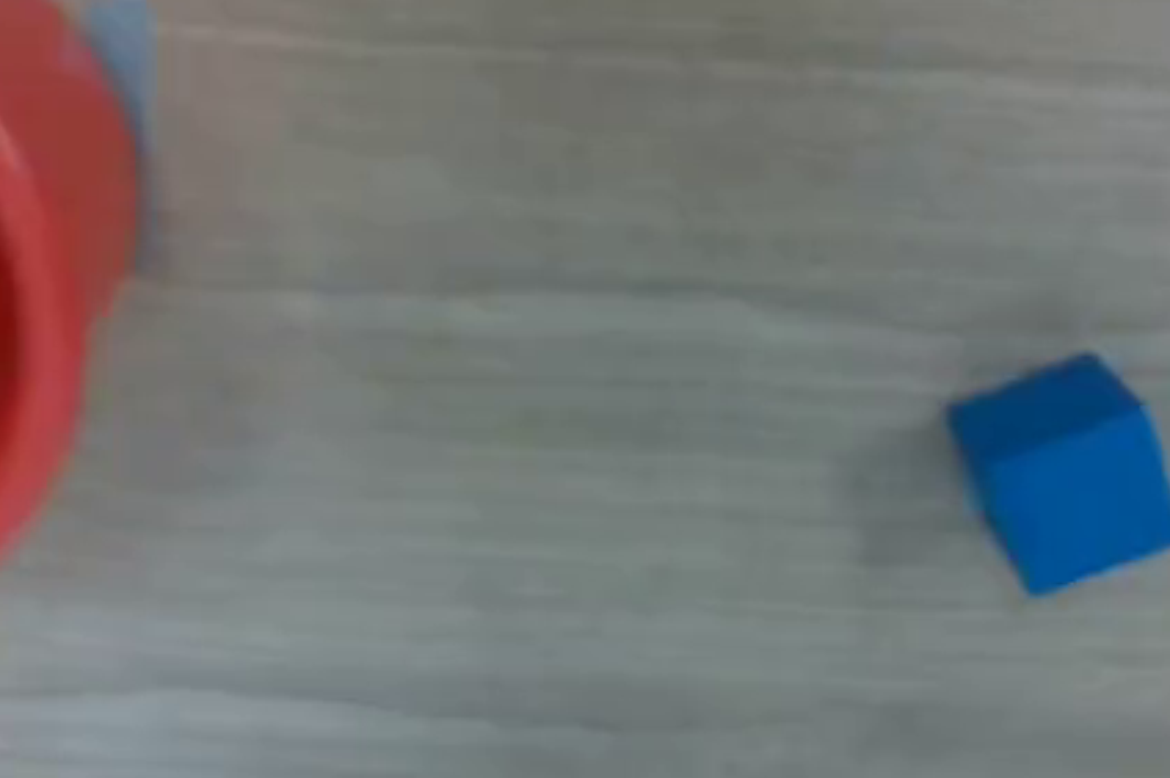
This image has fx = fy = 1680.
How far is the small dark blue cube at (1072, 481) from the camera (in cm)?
27.6
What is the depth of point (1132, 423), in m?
0.258
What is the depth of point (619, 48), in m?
0.262
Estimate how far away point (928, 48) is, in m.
0.261
